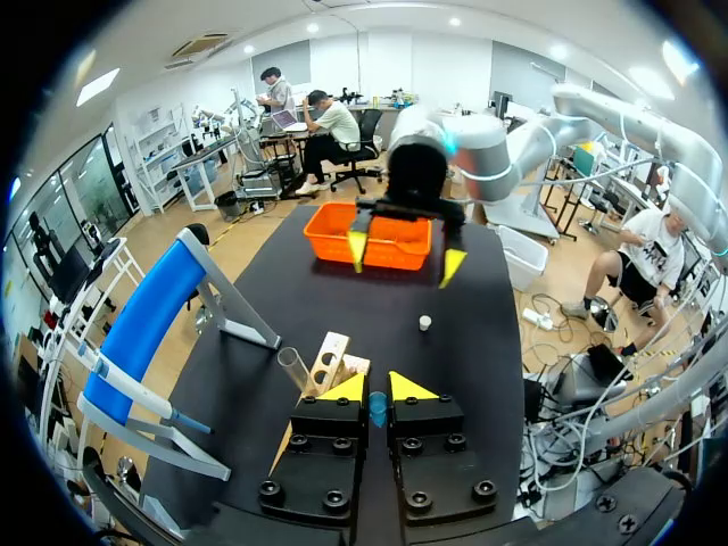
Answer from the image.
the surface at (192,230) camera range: 1.12m
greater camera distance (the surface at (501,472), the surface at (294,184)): The surface at (294,184)
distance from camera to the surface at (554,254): 1.80m
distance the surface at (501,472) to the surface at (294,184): 2.88m
